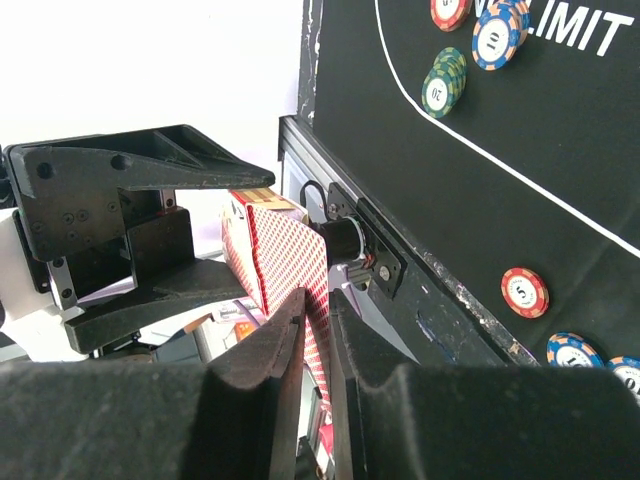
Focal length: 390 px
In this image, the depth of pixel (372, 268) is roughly 55.7 centimetres.
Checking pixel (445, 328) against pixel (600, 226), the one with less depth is pixel (600, 226).
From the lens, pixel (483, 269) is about 36.6 centimetres away.
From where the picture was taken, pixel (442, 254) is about 41.5 centimetres away.
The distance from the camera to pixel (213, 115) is 68.1 centimetres.
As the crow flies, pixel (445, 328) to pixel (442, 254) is 9.1 centimetres.
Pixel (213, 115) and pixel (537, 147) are 54.6 centimetres apart.
